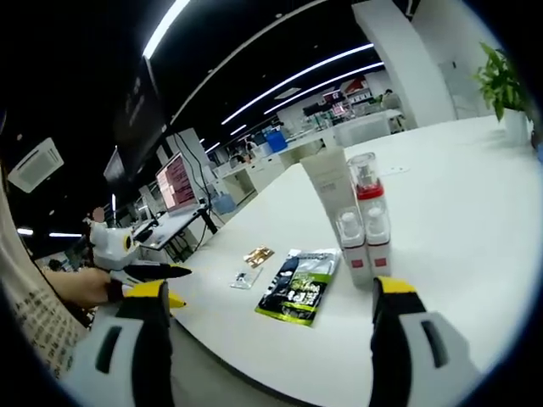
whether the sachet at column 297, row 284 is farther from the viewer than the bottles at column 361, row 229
Yes
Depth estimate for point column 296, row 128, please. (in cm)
550.4 cm
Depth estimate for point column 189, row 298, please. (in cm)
37.4 cm
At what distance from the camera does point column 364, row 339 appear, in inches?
5.5 in
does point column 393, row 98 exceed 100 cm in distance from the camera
Yes
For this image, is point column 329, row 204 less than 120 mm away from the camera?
No
